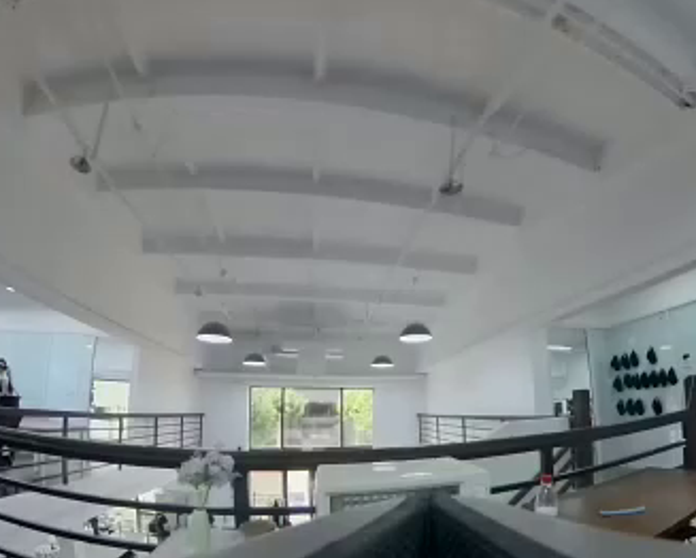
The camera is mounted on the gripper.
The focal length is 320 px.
<question>the surface at [196, 360] further from lens than the surface at [154, 429]
Return JSON.</question>
<answer>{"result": true}</answer>
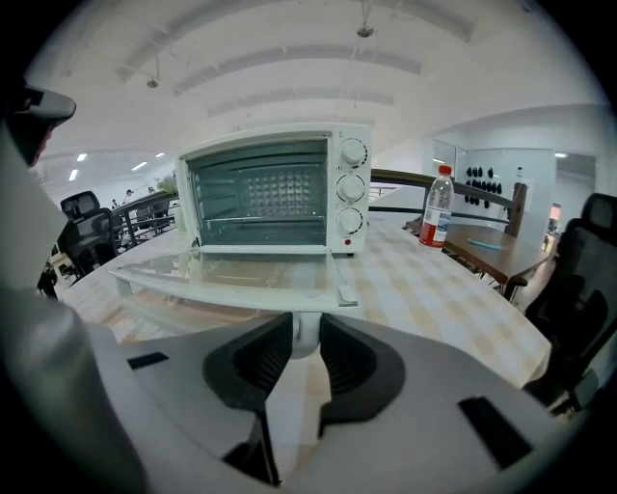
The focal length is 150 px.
<question>the surface at [439, 240] further from lens than the surface at [252, 119]
Return JSON.</question>
<answer>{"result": false}</answer>
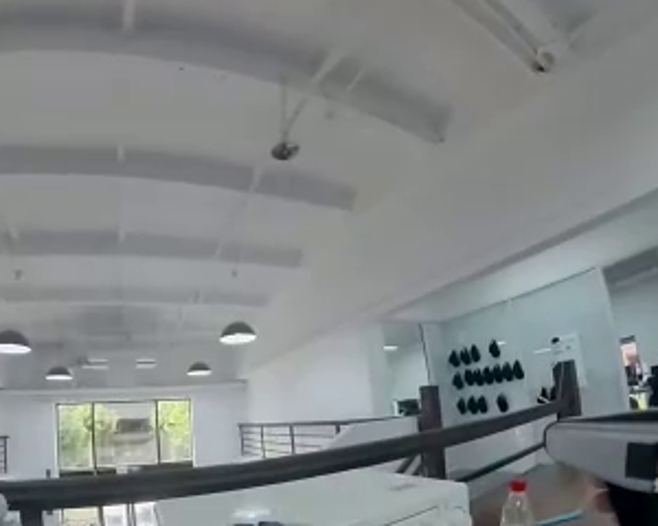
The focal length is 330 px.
<question>the surface at [71, 498] further from lens than the surface at [286, 88]
Return JSON.</question>
<answer>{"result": false}</answer>
